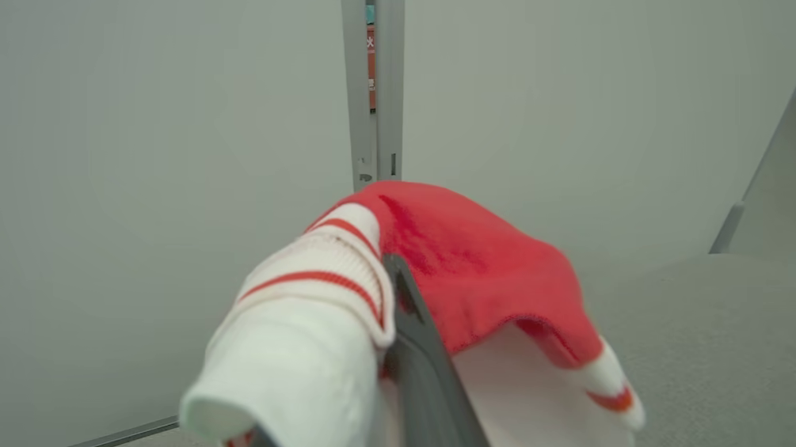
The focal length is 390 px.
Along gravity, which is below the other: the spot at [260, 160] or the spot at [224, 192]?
the spot at [224, 192]
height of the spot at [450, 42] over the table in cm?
30.8 cm
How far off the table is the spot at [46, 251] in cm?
9.9 cm
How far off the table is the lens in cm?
32.0 cm
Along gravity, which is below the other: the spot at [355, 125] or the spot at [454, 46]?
the spot at [355, 125]
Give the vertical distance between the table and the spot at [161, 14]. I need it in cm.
35.3 cm
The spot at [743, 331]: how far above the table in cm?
0.0 cm
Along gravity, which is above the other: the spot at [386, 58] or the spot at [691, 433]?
the spot at [386, 58]
